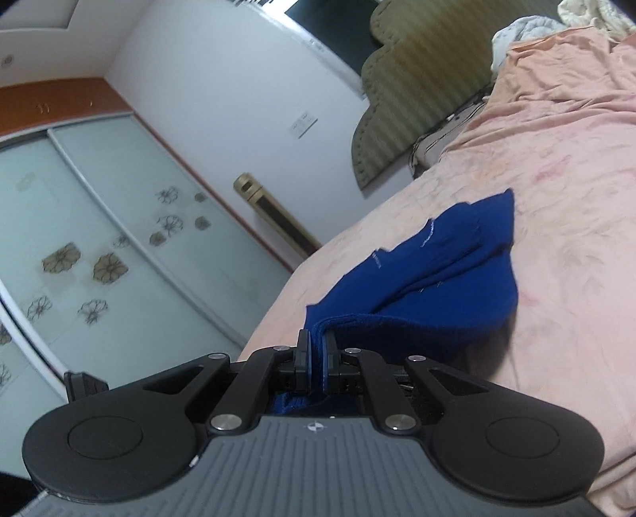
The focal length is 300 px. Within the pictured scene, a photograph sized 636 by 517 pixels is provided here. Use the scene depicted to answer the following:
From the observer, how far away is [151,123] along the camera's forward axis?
69.69 inches

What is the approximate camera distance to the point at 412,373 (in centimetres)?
8.1

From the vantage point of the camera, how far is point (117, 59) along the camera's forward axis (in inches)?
60.92

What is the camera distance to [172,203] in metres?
1.57

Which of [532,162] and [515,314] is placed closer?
[515,314]

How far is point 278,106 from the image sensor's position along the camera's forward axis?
1618 mm

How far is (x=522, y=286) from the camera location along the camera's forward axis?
26.6cm

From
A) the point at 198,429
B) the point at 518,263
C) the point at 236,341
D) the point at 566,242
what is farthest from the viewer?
the point at 236,341

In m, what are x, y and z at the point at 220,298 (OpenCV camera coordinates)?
(-0.476, 0.166, 1.437)

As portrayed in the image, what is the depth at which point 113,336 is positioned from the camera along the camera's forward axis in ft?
3.10

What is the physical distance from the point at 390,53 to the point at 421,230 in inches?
52.80

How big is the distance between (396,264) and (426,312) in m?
0.18

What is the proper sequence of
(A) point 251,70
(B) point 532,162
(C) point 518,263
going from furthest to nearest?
(A) point 251,70 > (B) point 532,162 > (C) point 518,263

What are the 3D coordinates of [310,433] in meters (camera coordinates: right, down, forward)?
(-0.001, 0.034, 0.054)

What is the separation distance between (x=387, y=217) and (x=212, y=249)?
111.6cm

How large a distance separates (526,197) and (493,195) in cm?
7.8

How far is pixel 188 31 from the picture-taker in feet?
4.66

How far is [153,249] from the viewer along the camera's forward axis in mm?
1291

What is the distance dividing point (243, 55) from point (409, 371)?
200.7cm

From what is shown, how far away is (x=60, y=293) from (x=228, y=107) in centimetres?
146.0

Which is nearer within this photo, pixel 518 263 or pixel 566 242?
pixel 566 242

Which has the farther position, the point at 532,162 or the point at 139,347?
the point at 139,347

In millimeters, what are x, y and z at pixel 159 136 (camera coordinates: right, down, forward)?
(-1128, -944, 1807)
